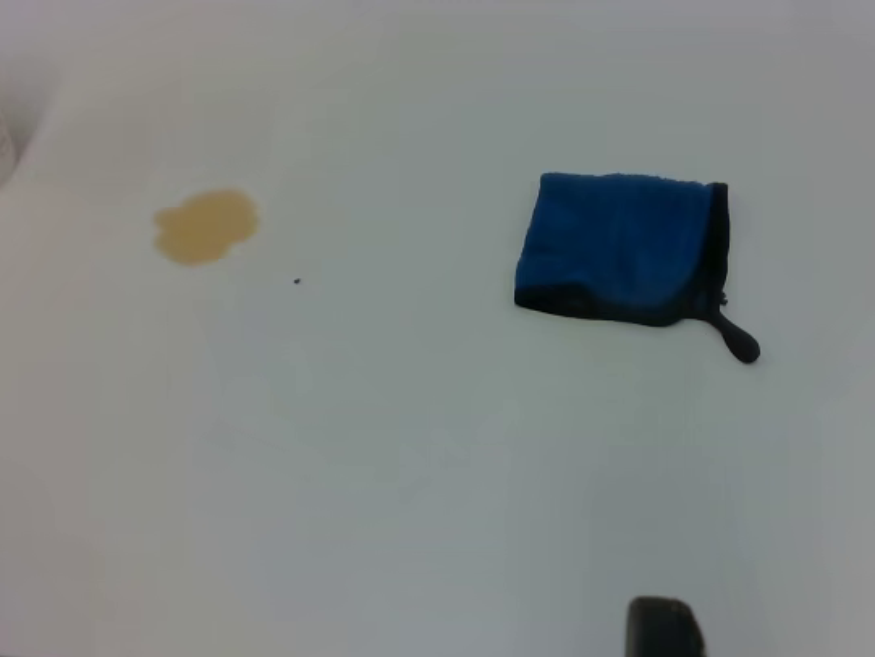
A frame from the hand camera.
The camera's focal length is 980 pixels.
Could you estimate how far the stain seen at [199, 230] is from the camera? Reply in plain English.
I'd say 62.0 centimetres.
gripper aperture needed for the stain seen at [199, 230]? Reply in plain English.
I'd say 6.5 centimetres.
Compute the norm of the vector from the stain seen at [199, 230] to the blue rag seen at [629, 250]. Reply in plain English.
26.8 centimetres
